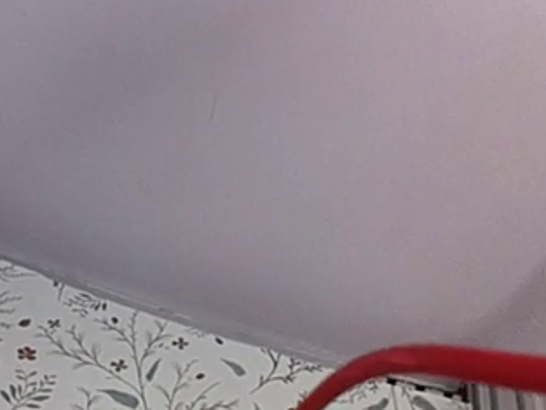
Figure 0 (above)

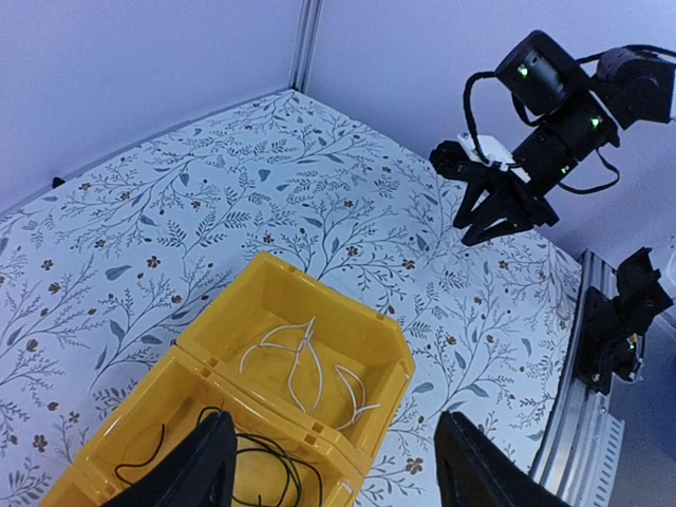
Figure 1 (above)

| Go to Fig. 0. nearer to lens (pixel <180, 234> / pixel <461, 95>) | Pixel <461, 95>. |
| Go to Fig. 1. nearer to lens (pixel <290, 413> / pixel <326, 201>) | Pixel <290, 413>. |
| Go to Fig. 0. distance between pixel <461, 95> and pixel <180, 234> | 29 cm. |
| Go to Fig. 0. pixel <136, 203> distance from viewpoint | 57 cm. |
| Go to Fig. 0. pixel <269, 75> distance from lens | 48 cm. |
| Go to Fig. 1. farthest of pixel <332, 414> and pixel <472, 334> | Pixel <472, 334>. |
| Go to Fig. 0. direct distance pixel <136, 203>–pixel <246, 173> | 12 cm. |
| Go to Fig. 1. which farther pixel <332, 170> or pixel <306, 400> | Pixel <332, 170>. |
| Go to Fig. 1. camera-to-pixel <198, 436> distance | 8 cm. |
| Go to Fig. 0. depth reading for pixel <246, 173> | 53 cm. |
